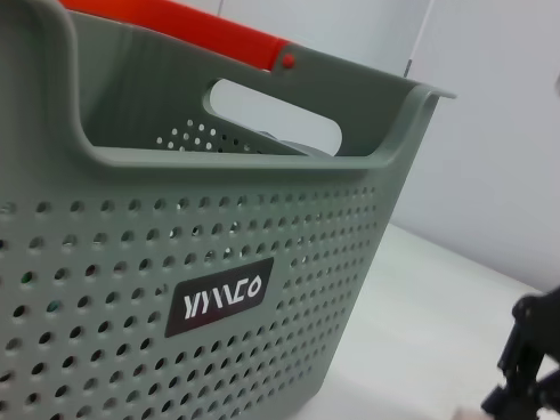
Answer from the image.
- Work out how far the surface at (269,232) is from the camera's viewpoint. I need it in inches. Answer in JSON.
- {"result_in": 10.6}
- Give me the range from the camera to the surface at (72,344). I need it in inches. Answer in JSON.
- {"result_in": 8.1}
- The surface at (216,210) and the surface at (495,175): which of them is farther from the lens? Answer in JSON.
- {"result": "surface at (495,175)"}
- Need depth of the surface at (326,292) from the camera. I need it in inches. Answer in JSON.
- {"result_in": 13.5}
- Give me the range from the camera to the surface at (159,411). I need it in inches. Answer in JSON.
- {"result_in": 10.0}
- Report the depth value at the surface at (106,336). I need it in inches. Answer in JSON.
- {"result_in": 8.5}
